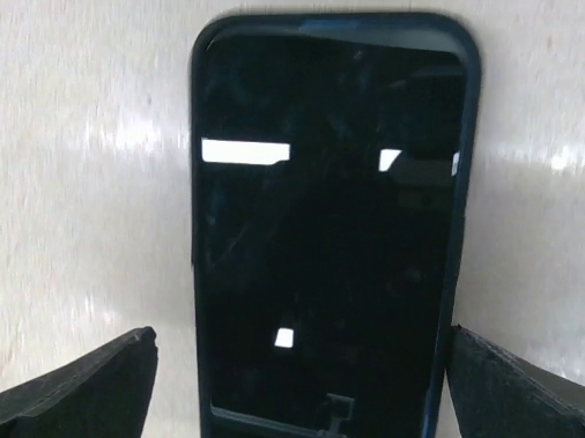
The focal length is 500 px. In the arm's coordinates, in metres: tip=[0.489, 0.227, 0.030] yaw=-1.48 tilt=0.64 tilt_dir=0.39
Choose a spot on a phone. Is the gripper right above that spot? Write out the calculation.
Phone: pixel (335, 93)
Where the gripper would land: (301, 359)
Offset right in the picture ≈ 0.011 m
Offset up in the picture ≈ 0.076 m
Picture right, in the arm's axes = (cos(yaw), sin(yaw)) = (cos(-1.48), sin(-1.48)) = (0.091, -0.996)
Picture up, in the arm's axes = (-sin(yaw), cos(yaw)) = (0.996, 0.091)
Move = offset right × picture right + offset up × picture up = 0.011 × (0.091, -0.996) + 0.076 × (0.996, 0.091) = (0.077, -0.004) m
New position = tip + move = (0.489, 0.227) + (0.077, -0.004) = (0.566, 0.223) m
Distance to move = √(0.077² + (-0.004)²) = 0.077 m
Lined up (within 0.02 m)? 0.077 ≥ 0.02, so no
